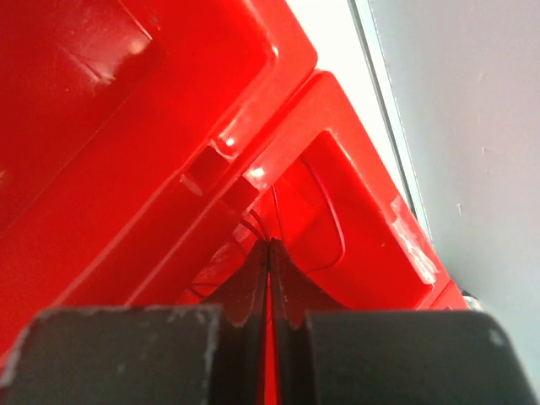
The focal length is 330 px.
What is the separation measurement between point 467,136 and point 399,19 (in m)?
0.092

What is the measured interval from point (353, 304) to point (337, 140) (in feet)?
0.337

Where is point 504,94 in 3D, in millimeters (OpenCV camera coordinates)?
(136, -65, 189)

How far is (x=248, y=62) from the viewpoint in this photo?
0.070 meters

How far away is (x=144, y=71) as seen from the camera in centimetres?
12.0

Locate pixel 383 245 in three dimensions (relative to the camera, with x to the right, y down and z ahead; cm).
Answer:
(4.3, 1.4, 12.5)

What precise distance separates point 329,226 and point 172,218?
124 mm

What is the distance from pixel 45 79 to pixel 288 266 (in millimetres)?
101

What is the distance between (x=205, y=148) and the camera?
0.067 m

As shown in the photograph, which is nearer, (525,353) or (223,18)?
(223,18)

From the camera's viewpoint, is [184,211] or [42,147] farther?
[42,147]

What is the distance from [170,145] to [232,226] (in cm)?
2.3

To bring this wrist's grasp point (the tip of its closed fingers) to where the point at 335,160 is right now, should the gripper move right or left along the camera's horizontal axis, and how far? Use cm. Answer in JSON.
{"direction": "right", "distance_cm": 1.9}

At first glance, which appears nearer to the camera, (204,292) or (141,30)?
(141,30)

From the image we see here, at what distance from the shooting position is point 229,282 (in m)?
0.095

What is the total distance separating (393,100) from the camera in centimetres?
25.9

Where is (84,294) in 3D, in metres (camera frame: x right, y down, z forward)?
(-0.038, 0.018, 0.067)

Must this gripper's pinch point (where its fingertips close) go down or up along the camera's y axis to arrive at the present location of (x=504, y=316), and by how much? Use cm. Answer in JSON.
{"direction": "down", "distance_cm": 10.4}

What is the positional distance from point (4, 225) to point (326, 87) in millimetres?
123

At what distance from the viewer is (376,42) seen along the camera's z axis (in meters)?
0.229

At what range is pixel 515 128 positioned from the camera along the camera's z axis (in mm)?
199

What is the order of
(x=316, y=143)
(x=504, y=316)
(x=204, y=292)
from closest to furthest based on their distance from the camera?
(x=316, y=143), (x=204, y=292), (x=504, y=316)

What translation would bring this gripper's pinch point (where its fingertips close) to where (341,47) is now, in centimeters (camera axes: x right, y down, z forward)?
(4.6, -11.9, 5.8)

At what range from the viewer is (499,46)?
17.4 cm

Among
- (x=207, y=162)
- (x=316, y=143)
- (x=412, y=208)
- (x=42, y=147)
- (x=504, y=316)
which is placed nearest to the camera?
(x=207, y=162)

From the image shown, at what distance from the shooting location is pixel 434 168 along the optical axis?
28.0cm

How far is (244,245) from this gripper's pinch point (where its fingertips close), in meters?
0.029
